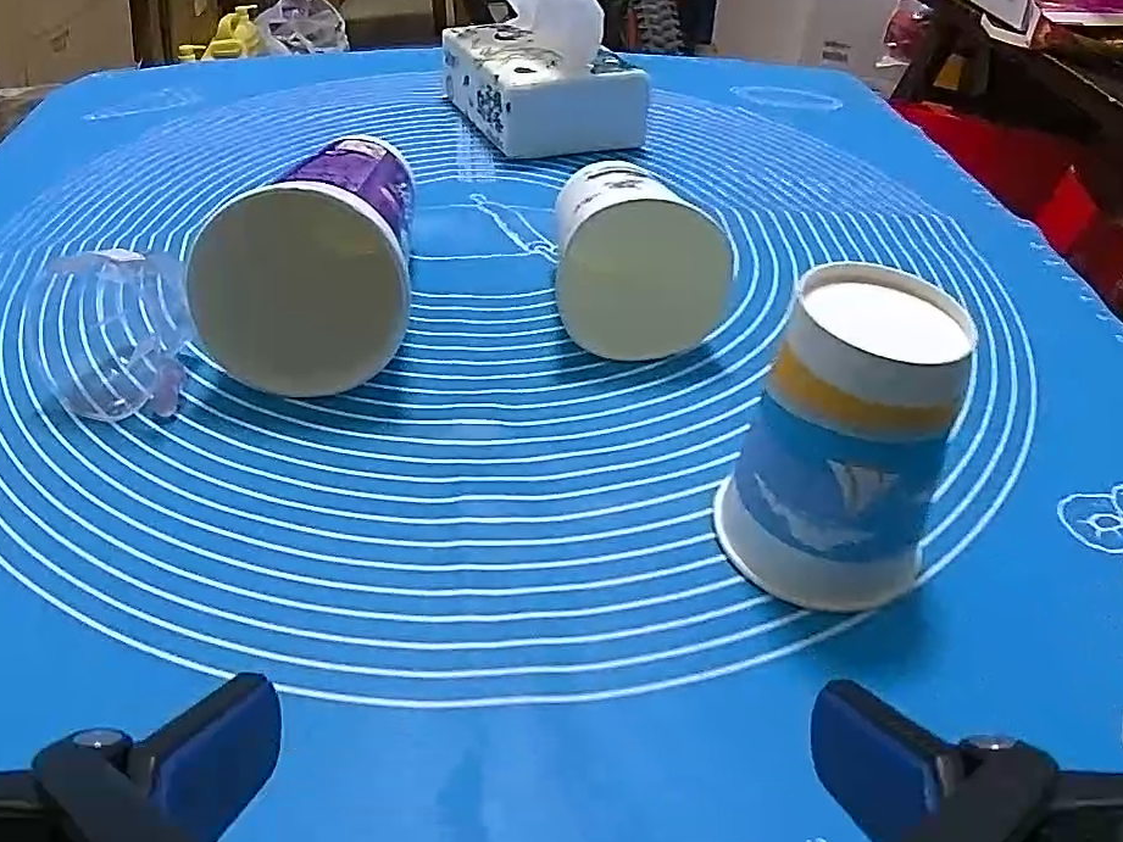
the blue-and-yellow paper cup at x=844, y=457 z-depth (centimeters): 22.5
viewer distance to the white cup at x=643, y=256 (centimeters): 31.8
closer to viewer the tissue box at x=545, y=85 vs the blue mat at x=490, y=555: blue mat
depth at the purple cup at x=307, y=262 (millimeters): 287
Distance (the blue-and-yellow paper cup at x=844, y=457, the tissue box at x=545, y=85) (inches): 12.7
